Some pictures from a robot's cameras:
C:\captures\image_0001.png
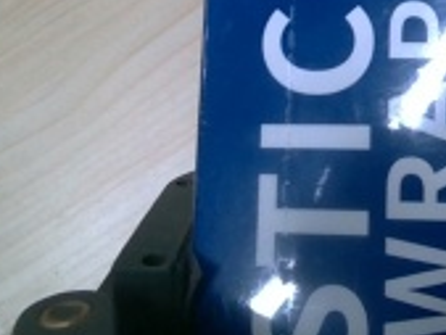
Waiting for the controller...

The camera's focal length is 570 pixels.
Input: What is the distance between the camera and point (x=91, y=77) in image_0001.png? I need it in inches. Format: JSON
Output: {"answer_in": 11}
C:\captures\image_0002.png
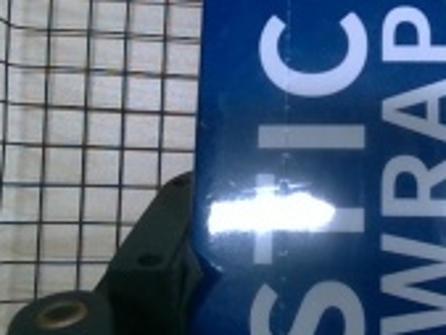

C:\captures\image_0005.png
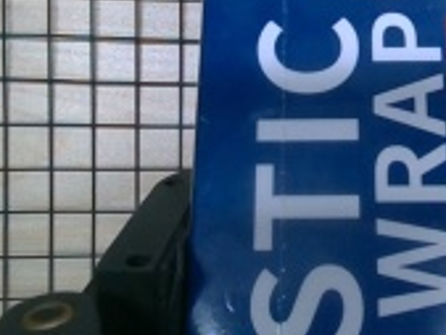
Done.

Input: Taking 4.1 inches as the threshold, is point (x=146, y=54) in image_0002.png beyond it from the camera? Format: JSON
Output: {"answer": true}
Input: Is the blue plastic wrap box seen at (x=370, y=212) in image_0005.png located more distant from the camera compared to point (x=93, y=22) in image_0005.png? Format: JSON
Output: {"answer": false}
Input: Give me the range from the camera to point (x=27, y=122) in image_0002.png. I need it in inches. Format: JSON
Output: {"answer_in": 8}
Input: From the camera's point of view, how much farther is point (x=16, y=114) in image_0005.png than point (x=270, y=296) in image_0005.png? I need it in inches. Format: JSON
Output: {"answer_in": 4}
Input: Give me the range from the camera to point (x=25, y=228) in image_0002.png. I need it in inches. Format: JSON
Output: {"answer_in": 8}
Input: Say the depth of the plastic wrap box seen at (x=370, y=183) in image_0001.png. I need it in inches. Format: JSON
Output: {"answer_in": 3}
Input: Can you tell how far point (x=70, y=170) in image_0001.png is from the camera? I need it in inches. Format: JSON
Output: {"answer_in": 10}
